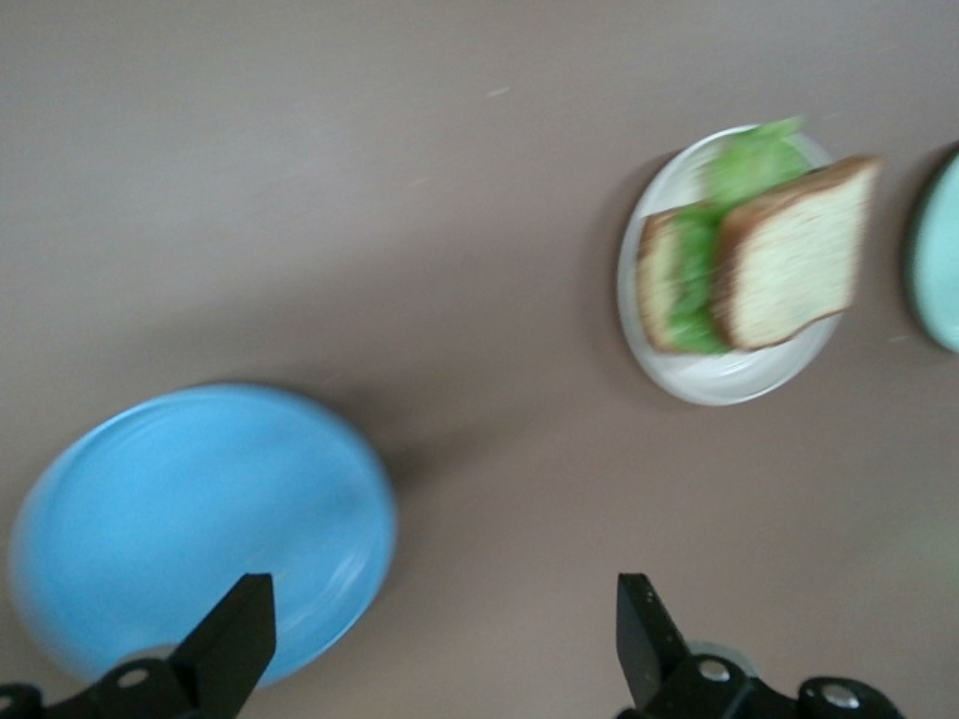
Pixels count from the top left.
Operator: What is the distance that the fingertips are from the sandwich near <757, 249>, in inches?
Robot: Estimated at 11.8 inches.
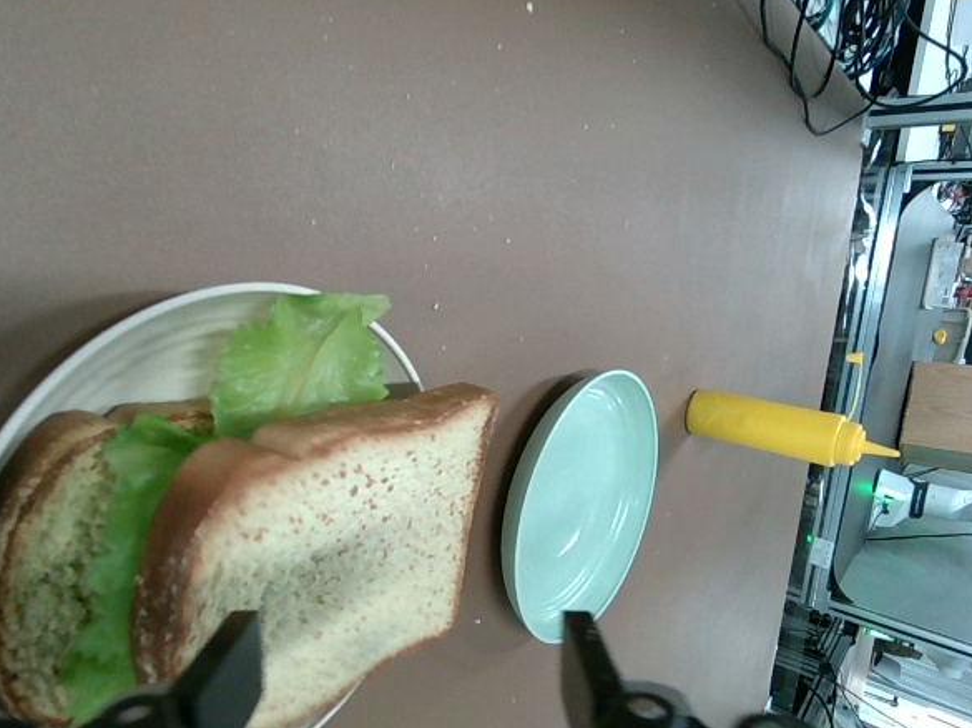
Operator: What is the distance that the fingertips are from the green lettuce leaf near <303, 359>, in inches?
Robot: Estimated at 4.7 inches.
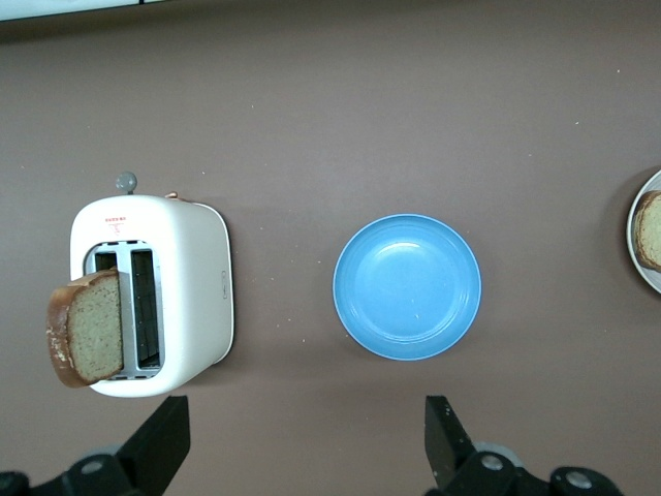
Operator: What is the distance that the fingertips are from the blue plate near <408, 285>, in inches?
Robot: Estimated at 16.0 inches.
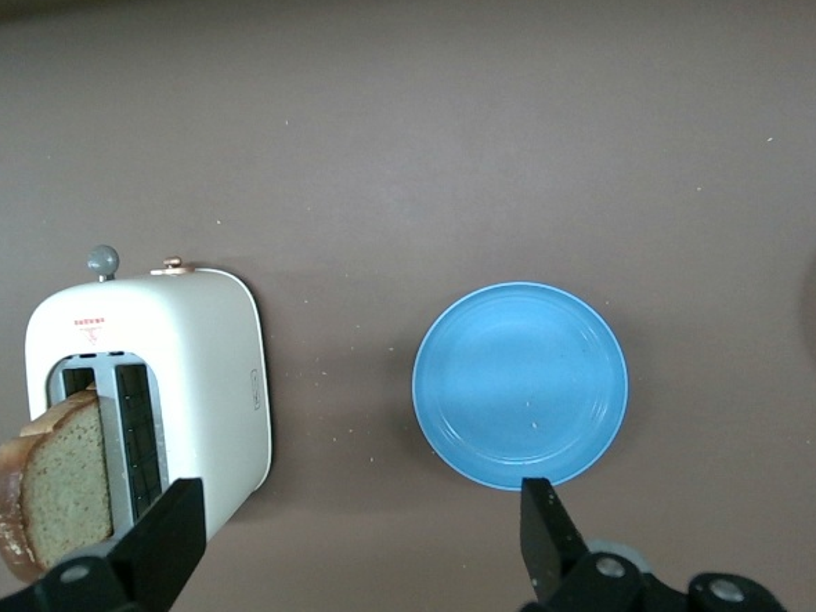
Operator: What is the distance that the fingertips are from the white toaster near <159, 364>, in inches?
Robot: Estimated at 10.8 inches.
